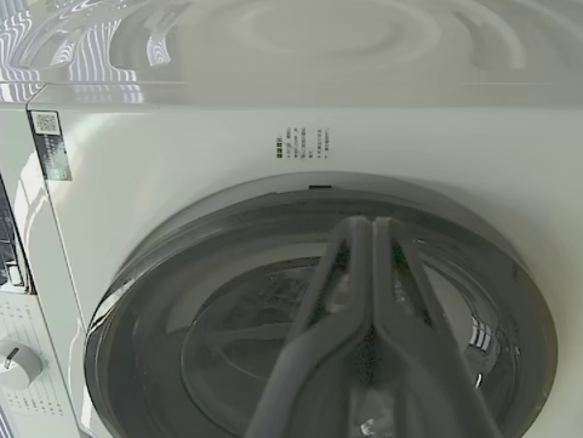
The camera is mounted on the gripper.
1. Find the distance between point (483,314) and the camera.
55.2 centimeters
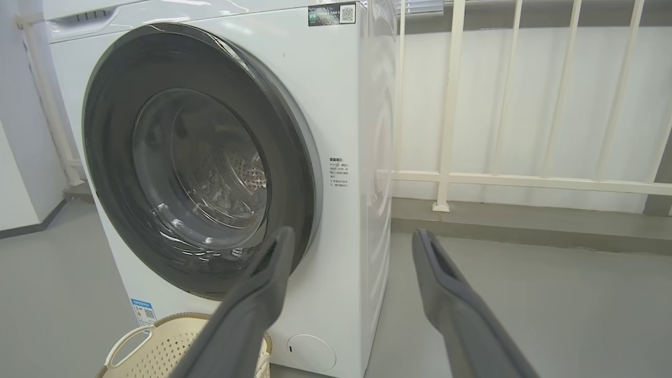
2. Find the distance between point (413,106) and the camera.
112.9 centimeters
